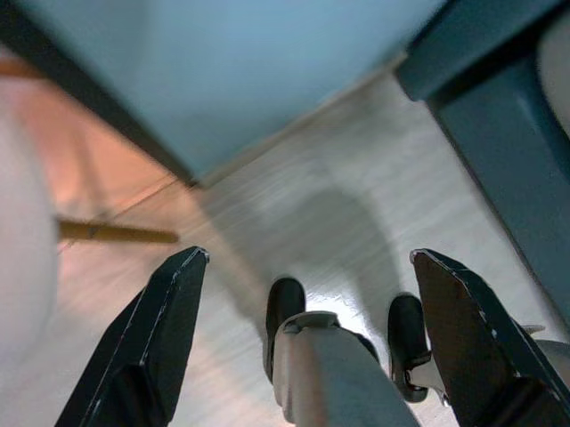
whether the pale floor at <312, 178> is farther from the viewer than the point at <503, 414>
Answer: yes
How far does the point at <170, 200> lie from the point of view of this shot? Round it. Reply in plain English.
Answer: I'd say 0.63 meters.
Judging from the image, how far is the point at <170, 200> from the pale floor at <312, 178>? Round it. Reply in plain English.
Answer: About 0.25 meters.
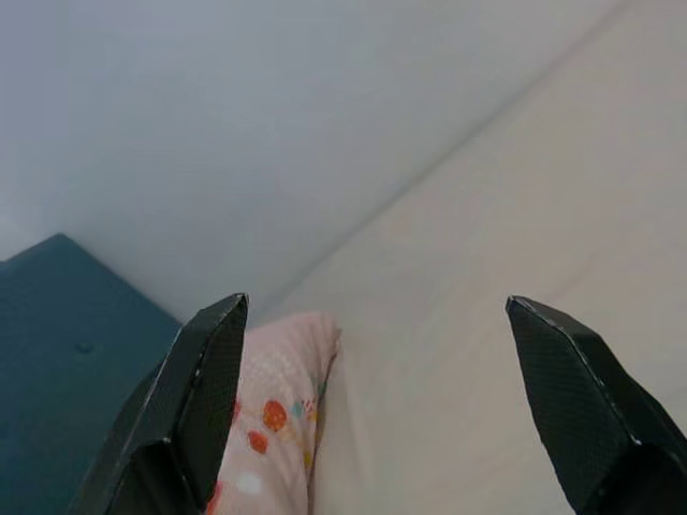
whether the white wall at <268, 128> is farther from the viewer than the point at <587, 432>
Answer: yes
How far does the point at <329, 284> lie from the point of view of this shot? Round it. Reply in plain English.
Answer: I'd say 0.92 meters.
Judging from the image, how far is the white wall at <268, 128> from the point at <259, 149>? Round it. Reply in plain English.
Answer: About 0.05 meters.
